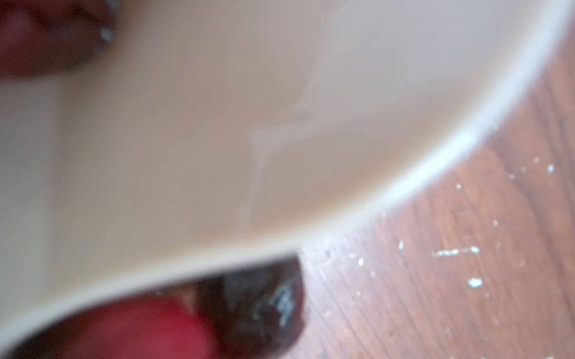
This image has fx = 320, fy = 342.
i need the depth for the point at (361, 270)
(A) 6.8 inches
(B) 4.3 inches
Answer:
(B)
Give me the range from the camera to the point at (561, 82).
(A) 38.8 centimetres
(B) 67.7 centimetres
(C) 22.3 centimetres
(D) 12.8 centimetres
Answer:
(D)
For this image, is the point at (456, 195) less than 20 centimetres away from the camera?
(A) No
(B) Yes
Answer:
(B)
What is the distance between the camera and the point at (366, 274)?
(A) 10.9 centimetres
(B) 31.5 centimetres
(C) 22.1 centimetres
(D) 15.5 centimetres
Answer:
(A)
